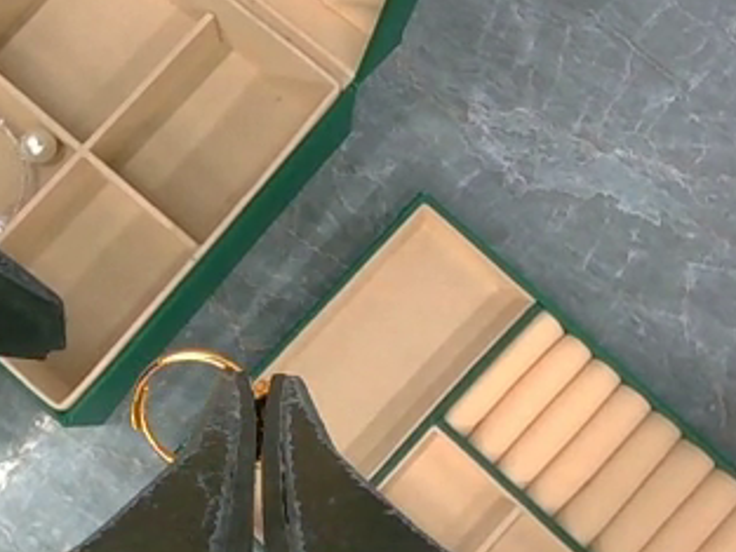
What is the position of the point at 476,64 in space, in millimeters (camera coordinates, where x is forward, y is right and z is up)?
(424, 48, 96)

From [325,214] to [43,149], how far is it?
0.416 ft

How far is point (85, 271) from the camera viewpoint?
39.3 centimetres

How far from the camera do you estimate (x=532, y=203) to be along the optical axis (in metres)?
0.416

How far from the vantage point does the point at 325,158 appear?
40.8 centimetres

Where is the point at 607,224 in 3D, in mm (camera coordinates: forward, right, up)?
(417, 104, 23)

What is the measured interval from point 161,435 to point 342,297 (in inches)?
3.86

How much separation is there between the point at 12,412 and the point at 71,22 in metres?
0.178

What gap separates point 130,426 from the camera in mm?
387

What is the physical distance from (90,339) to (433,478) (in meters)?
0.157

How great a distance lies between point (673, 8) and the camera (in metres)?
0.434

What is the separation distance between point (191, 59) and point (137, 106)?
0.032 m

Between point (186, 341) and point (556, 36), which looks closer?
point (186, 341)

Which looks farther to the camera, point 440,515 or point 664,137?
point 664,137

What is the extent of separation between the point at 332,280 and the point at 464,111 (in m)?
0.097

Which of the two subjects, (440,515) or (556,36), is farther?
(556,36)

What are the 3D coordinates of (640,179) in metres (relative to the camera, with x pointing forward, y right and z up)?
(0.420, 0.120, 0.043)

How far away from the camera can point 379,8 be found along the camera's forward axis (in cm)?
33.8

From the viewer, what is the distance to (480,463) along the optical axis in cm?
37.7

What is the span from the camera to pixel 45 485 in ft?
1.258

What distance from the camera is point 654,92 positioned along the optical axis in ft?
1.401
